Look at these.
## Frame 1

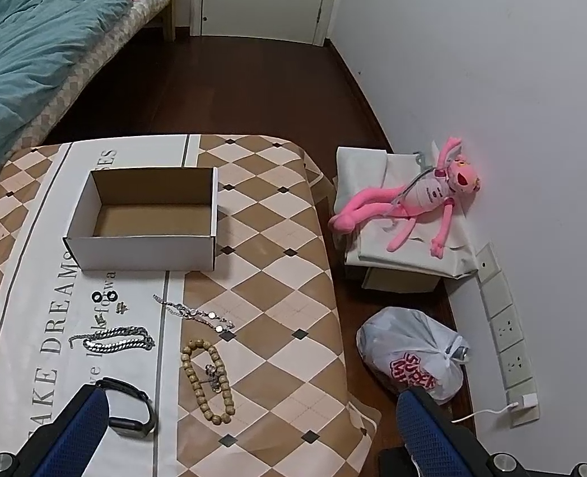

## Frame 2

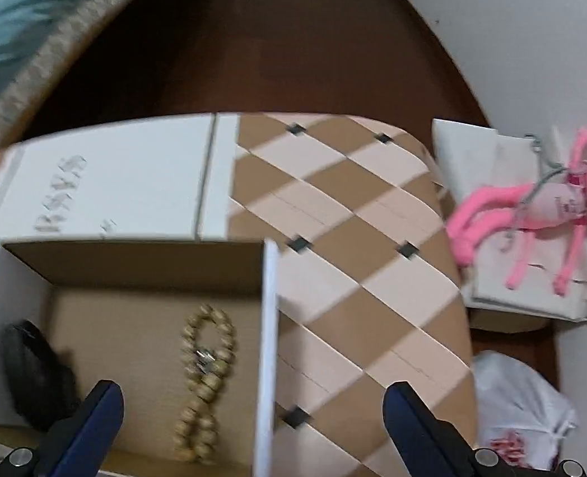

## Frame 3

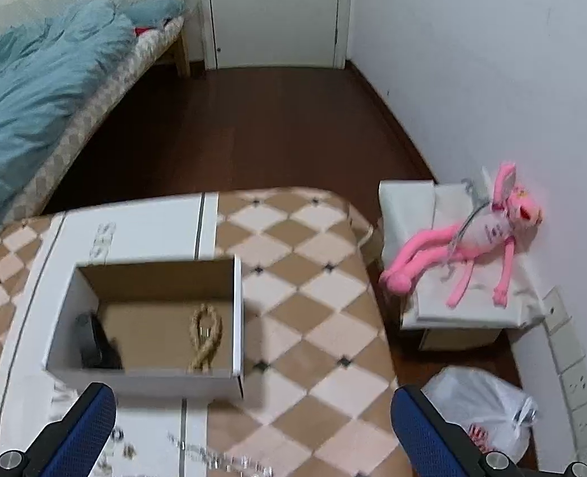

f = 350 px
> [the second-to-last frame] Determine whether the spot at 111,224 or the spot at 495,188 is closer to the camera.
spot at 111,224
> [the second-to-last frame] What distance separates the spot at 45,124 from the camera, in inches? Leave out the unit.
37.1
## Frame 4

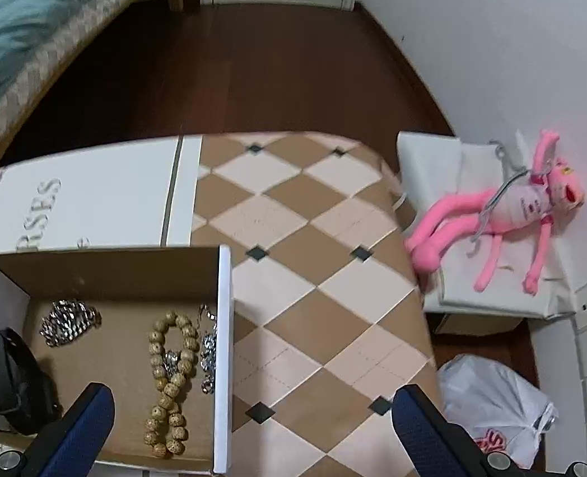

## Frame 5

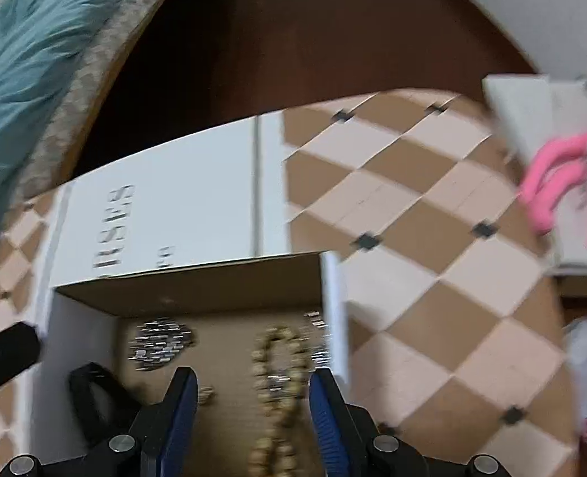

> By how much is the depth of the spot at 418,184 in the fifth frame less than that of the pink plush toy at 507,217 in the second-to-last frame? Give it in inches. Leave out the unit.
14.5
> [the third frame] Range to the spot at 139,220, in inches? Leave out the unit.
17.7
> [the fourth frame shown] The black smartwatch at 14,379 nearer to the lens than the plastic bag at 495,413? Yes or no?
Yes
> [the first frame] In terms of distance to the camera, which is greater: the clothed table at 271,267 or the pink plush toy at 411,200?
pink plush toy
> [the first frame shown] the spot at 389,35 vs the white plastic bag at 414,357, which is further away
spot at 389,35
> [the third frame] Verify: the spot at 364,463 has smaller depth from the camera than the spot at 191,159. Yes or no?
Yes
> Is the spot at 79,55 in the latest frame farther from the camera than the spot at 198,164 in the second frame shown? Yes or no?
Yes
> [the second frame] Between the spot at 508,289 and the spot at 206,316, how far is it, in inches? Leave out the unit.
21.0
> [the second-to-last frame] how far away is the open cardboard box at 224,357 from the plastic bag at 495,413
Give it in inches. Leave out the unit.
22.6
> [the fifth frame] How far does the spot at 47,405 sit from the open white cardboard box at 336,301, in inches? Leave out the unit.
7.1
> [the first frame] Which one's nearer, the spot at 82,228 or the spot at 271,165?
spot at 82,228
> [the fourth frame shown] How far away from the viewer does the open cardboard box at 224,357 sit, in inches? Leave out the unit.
6.0
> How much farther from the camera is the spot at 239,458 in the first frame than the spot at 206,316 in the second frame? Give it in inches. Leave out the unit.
2.8
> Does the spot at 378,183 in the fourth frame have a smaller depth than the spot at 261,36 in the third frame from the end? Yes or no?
Yes
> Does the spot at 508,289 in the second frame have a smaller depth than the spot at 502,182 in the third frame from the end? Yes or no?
Yes
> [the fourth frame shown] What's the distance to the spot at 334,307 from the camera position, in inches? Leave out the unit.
9.7
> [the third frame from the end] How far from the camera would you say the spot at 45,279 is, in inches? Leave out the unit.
14.6
